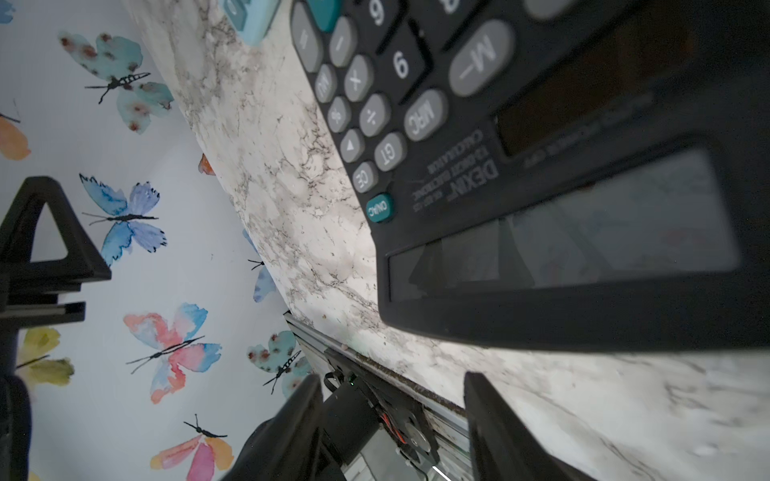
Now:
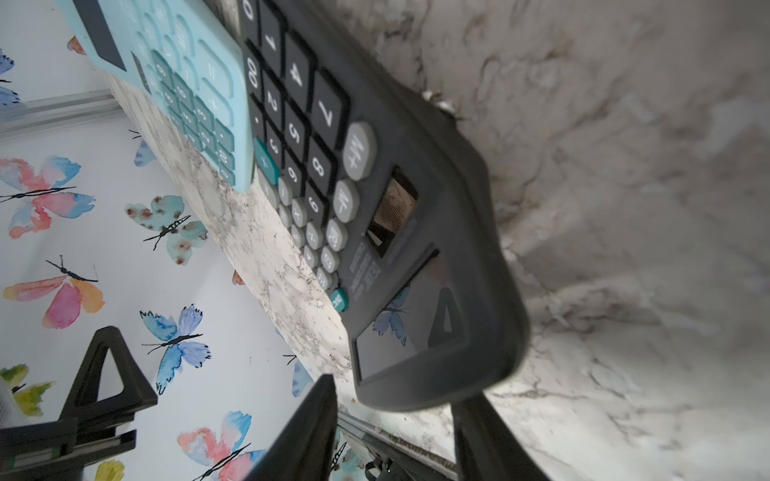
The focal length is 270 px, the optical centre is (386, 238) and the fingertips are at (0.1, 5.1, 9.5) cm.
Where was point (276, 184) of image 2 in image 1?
[329, 30]
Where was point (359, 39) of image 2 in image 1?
out of view
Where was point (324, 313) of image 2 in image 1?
[321, 224]
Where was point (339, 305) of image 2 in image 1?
[380, 214]
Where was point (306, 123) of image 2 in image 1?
out of view
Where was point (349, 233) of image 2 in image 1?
[450, 117]
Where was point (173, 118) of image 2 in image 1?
out of view
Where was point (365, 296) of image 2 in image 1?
[439, 207]
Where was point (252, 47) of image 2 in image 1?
out of view
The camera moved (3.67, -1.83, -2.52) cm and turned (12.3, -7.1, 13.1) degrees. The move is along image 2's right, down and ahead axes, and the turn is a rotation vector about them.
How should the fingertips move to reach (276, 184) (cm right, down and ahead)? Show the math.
Match in image 1: (329, 30)
Lens distortion: small, but non-square pixels can throw off triangulation
Depth ≈ 14.6 cm
Right of the camera ≈ -6.0 cm
Down from the camera ≈ -2.7 cm
Offset = (right, down, depth) - fingertips = (-6.0, -2.7, 14.6) - (0.1, 5.1, 9.5) = (-6.1, -7.8, 5.1) cm
Between the fingers? no
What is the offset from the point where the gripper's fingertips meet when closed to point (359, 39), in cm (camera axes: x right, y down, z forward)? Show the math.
Match in image 1: out of view, so can't triangulate
Depth ≈ 8.9 cm
Right of the camera ≈ -0.9 cm
Down from the camera ≈ -6.2 cm
Offset = (right, down, depth) - fingertips = (-0.9, -6.2, 8.9) - (0.1, 5.1, 9.5) = (-1.0, -11.3, -0.6) cm
Between the fingers? no
